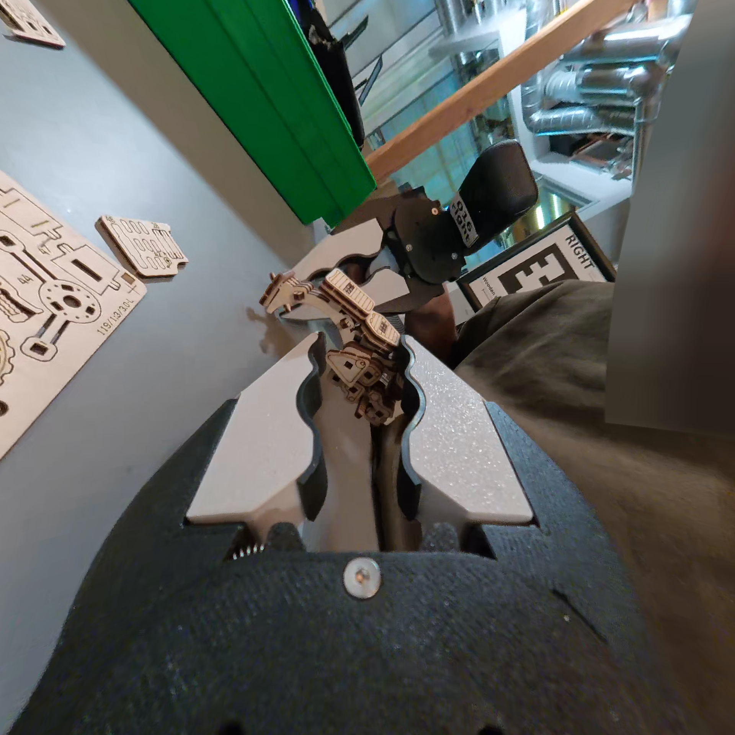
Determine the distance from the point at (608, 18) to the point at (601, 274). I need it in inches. They're about 102.4 inches apart.
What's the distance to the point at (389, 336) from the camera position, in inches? Looks like 5.2 inches.
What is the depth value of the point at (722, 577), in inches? The point at (722, 577) sits about 5.9 inches away.
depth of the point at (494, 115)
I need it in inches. It's roughly 170.3 inches from the lens.
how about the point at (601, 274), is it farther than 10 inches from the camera Yes.
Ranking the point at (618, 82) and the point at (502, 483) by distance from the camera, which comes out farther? I'd go with the point at (618, 82).
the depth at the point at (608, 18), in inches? Maybe 78.6 inches.
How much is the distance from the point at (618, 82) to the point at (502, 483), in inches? The distance is about 128.0 inches.
